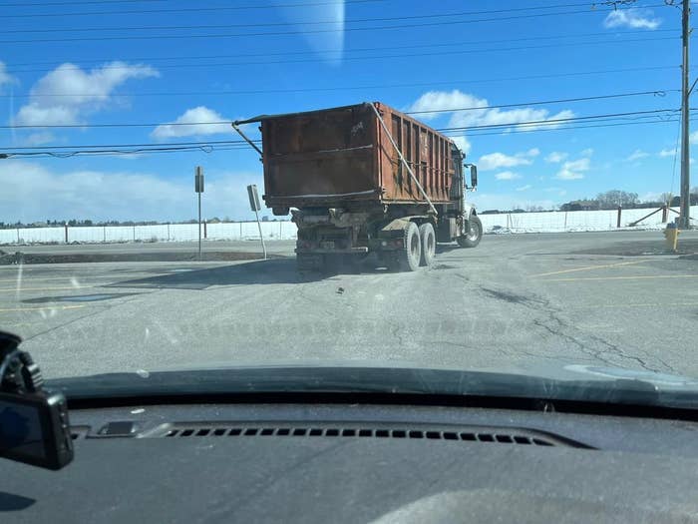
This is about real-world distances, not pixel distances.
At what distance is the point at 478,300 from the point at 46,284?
9.55 m

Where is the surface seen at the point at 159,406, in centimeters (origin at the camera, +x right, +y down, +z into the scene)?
(-98, 75, 324)

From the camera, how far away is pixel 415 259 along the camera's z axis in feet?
48.9

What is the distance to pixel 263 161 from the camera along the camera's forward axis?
13766mm

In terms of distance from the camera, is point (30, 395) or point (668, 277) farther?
point (668, 277)

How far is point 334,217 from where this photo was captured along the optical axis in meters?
13.1

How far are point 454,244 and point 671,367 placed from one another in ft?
62.7

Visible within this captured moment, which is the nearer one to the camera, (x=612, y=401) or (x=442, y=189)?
(x=612, y=401)

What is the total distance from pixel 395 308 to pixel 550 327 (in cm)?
236

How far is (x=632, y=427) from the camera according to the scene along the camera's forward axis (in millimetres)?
2816

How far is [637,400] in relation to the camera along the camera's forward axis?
295 cm

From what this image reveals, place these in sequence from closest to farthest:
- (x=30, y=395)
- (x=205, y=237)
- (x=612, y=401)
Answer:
(x=30, y=395) < (x=612, y=401) < (x=205, y=237)

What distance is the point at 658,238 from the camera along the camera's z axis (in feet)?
91.4

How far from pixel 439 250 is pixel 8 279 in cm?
1365

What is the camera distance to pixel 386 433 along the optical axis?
2730 millimetres

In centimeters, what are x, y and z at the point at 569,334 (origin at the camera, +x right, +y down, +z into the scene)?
(247, 82, 705)

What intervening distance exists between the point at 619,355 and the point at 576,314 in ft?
7.94

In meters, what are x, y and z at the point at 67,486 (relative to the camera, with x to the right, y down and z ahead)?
(-1.01, 0.80, 2.25)

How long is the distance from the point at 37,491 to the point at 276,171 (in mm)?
11812

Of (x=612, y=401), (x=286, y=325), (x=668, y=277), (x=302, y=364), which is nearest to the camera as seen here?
(x=612, y=401)

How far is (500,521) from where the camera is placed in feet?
6.58

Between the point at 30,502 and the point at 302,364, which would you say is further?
the point at 302,364

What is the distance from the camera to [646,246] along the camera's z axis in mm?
21906
